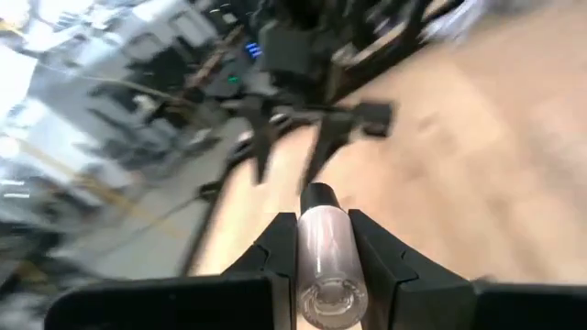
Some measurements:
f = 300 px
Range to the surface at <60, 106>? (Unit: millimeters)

~3944 millimeters

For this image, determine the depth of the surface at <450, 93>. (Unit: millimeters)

~420 millimeters

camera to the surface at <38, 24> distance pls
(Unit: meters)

~3.636 meters

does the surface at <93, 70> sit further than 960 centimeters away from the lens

No

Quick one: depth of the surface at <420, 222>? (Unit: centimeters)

~31.0 centimeters

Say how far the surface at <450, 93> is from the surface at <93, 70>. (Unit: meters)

~4.743 meters

